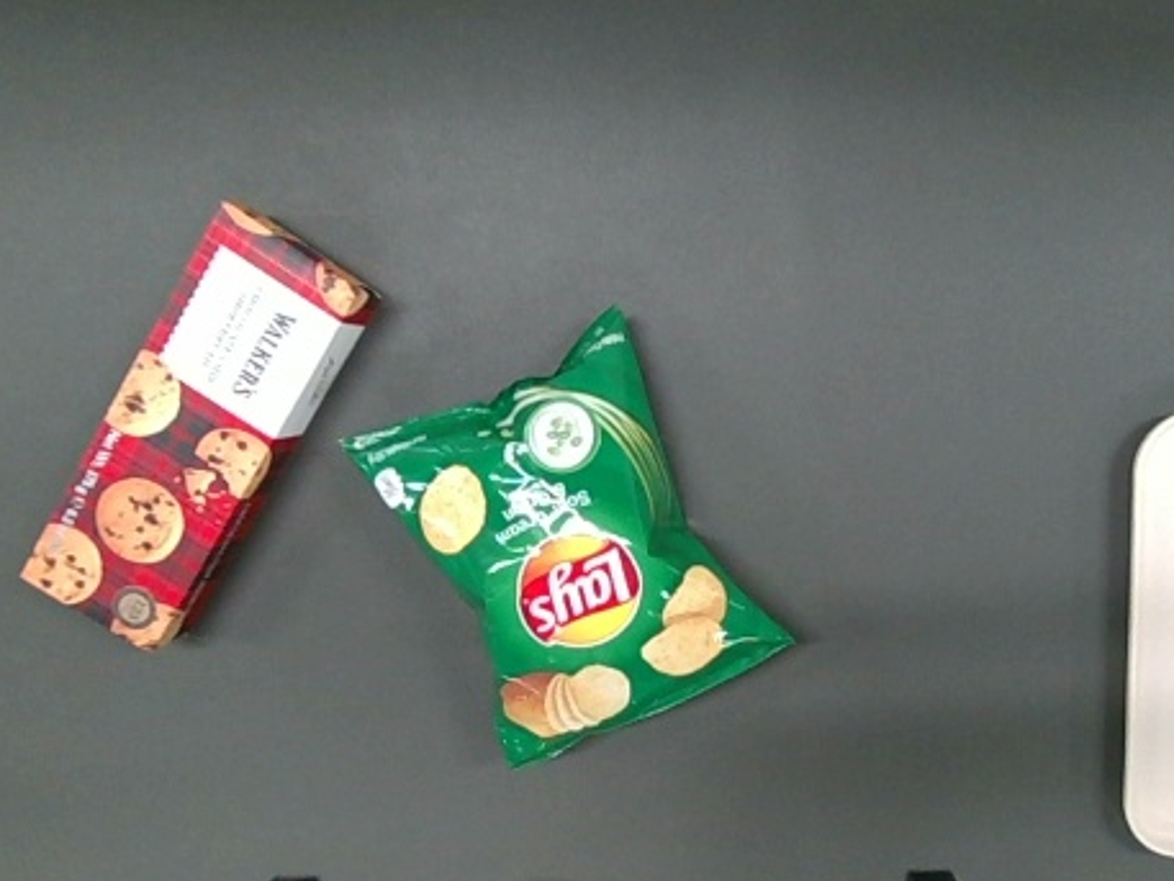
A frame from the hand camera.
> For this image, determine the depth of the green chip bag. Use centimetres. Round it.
49 cm
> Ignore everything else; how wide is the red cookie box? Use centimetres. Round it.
8 cm
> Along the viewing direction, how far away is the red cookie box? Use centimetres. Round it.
48 cm
